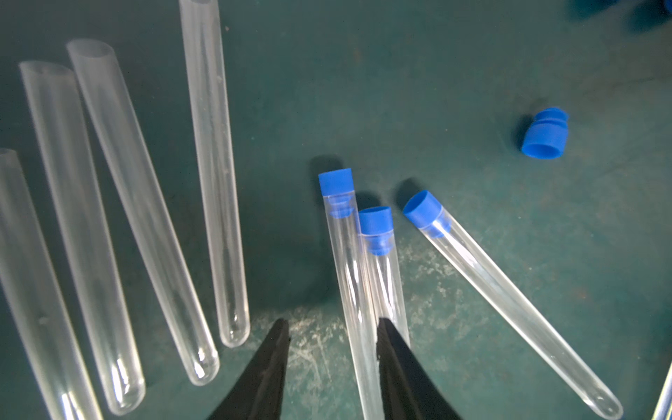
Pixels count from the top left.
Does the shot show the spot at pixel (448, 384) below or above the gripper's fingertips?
below
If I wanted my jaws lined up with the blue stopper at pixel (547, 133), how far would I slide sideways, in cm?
right: 10.0 cm
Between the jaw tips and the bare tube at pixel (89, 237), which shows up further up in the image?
the bare tube at pixel (89, 237)
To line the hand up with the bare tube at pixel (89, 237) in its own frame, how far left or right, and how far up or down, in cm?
left: 11.3 cm, then up: 2.7 cm
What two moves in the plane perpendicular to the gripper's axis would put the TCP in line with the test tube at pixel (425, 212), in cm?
right: 4.2 cm, then up: 3.7 cm
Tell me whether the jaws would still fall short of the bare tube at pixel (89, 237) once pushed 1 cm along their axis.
yes
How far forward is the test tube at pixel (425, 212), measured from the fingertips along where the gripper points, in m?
about 0.032 m
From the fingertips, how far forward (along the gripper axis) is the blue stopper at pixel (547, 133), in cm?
about 4.9 cm
